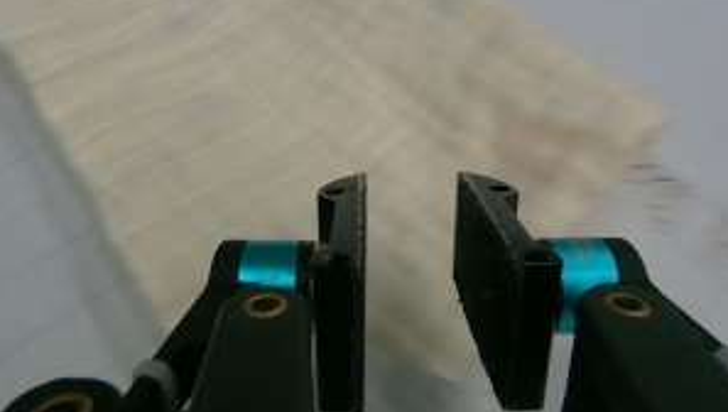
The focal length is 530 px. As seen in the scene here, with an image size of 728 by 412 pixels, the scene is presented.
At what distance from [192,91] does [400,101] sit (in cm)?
7.0

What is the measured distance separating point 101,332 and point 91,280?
0.051 feet

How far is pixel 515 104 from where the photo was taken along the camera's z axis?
0.568ft

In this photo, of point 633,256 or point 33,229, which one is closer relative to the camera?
point 633,256

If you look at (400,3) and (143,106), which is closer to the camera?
(143,106)

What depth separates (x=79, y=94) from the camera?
177 mm

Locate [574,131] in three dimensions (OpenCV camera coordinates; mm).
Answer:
(66, -23, 166)

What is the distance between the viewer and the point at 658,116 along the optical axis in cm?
17.0

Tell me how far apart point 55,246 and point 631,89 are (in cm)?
18.3

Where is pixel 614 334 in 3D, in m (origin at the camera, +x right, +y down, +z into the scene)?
(0.029, 0.015, 0.063)

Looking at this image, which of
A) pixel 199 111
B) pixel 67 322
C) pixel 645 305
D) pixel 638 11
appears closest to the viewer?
pixel 645 305

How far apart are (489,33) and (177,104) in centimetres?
11.3

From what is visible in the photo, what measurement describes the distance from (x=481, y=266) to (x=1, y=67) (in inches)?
7.33

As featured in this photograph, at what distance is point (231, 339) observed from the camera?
6.2 cm

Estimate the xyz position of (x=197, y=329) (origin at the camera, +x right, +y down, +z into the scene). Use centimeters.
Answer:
(-2.3, 1.7, 7.2)

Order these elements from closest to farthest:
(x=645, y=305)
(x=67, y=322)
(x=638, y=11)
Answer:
1. (x=645, y=305)
2. (x=67, y=322)
3. (x=638, y=11)

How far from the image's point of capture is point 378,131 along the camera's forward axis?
16.6 cm

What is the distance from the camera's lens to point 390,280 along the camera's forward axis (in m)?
0.136

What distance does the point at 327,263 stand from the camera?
73 mm

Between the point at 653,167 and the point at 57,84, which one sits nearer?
the point at 653,167

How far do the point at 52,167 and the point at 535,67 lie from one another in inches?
6.26

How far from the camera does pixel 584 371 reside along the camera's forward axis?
0.225 ft

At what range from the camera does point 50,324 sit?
5.10 inches
